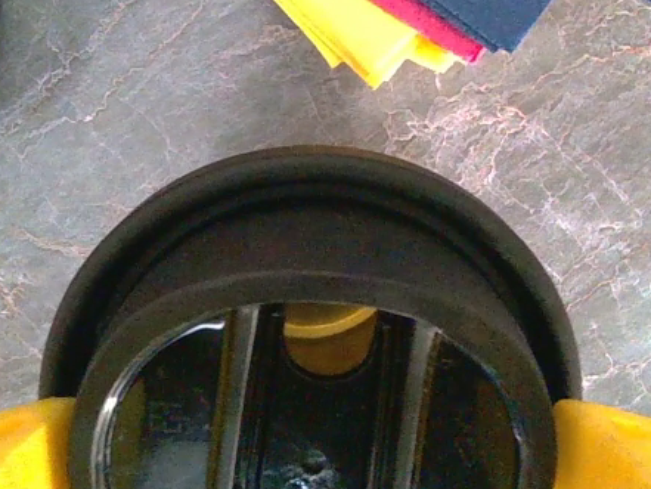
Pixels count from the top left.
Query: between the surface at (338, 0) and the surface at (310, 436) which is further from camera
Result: The surface at (338, 0)
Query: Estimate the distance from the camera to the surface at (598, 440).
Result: 78 mm
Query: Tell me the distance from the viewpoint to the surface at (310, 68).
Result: 184 mm
